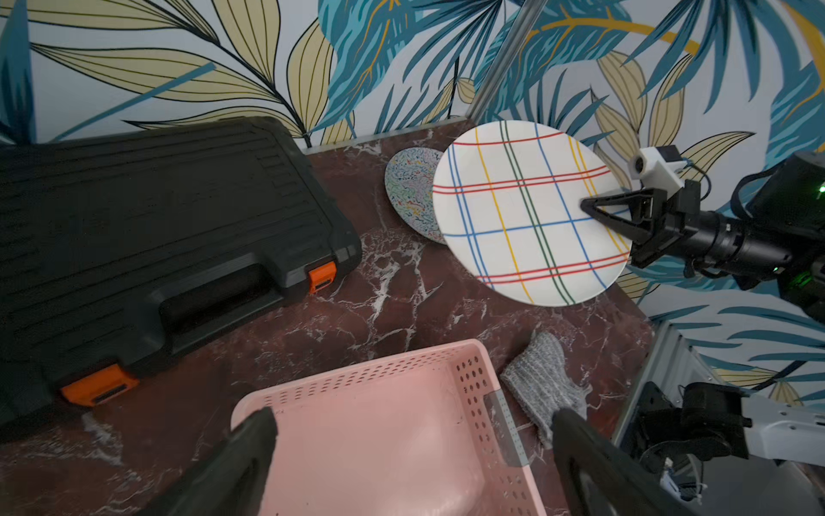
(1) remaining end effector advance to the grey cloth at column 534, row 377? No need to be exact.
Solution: 267 mm
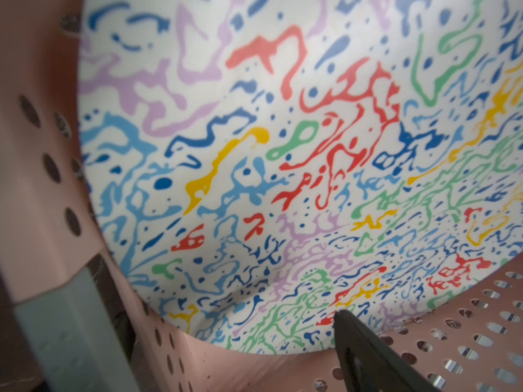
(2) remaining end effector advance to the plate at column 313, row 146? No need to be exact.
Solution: 19 mm
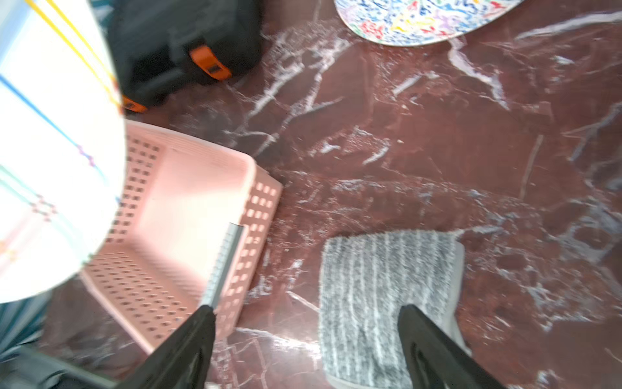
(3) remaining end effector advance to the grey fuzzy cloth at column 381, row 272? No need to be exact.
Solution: 78 mm
